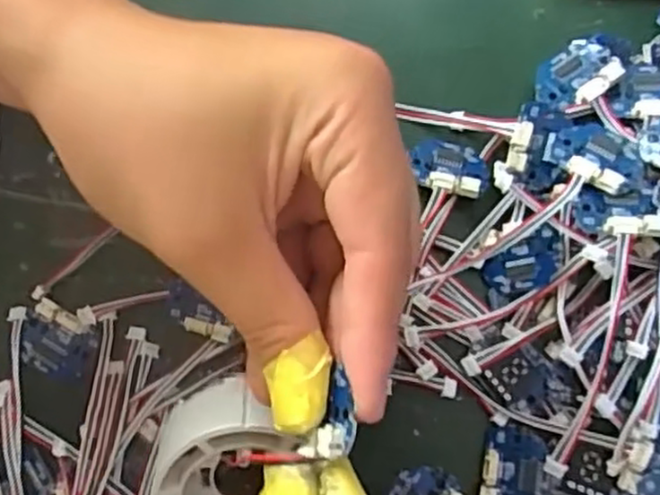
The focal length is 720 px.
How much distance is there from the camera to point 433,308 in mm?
250

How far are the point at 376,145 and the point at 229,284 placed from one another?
4.7cm

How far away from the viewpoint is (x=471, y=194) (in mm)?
252

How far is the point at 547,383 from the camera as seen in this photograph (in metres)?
0.244

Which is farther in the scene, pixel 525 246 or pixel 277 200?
pixel 525 246

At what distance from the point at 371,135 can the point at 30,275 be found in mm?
152

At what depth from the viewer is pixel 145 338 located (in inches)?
9.70

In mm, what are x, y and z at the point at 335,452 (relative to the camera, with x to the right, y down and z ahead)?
(1, 48, 170)

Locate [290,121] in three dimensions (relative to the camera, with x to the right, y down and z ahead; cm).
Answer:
(-0.9, -2.8, 15.9)

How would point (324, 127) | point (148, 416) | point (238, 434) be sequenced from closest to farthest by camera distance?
point (324, 127), point (238, 434), point (148, 416)

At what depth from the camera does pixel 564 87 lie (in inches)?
10.15

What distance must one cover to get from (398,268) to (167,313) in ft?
0.377

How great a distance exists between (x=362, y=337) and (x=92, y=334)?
0.121 m

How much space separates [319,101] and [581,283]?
0.136 metres

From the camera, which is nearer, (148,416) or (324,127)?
(324,127)

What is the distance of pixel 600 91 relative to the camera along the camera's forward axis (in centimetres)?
25.3

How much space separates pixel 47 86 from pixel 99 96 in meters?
0.015

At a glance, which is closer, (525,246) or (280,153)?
(280,153)

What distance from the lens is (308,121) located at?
15.9cm

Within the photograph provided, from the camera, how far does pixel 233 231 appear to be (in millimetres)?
164

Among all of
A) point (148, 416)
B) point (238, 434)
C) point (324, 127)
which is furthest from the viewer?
point (148, 416)

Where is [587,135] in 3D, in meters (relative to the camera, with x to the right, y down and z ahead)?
(0.088, -0.038, 0.247)

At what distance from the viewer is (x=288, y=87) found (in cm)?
16.0
